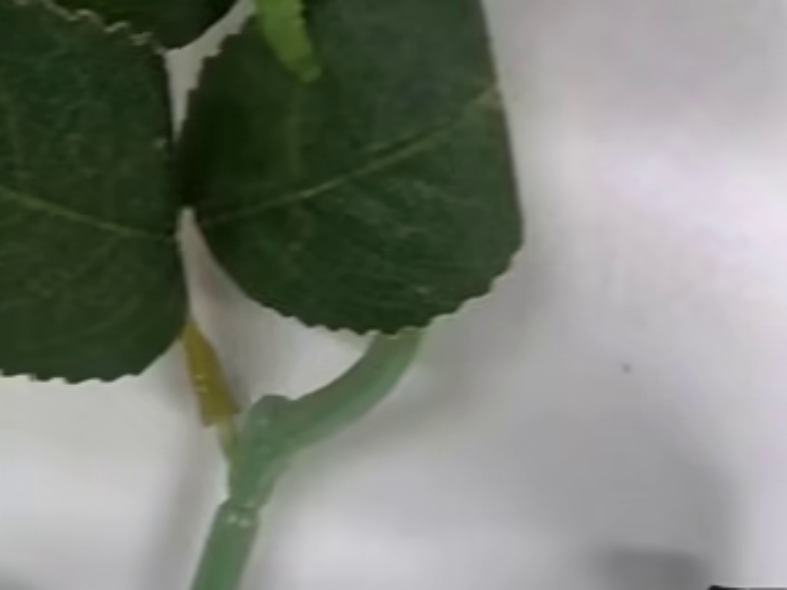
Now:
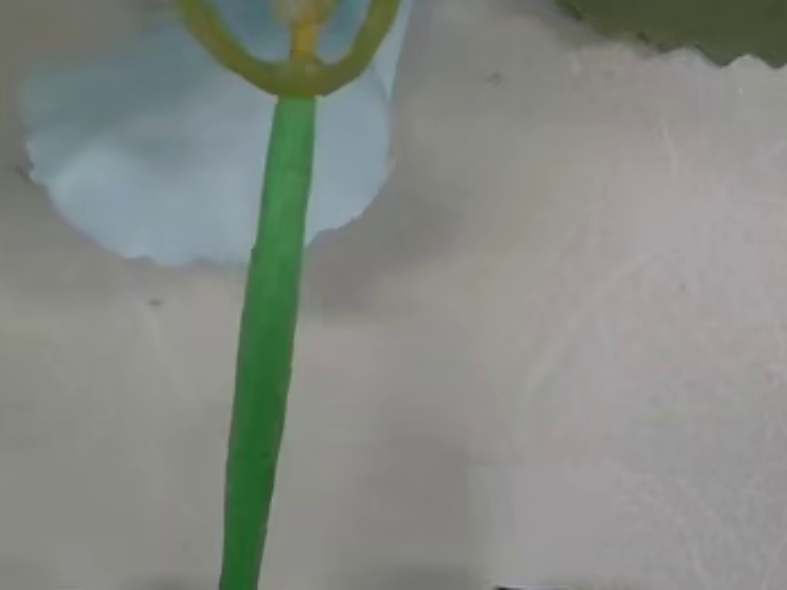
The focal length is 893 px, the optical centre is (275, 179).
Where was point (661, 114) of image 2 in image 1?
out of view
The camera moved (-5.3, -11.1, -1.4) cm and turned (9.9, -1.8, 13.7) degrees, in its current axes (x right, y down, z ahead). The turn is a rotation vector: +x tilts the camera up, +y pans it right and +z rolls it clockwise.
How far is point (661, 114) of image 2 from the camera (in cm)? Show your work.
Same point in image 1: out of view, so can't triangulate
Depth: about 10.2 cm
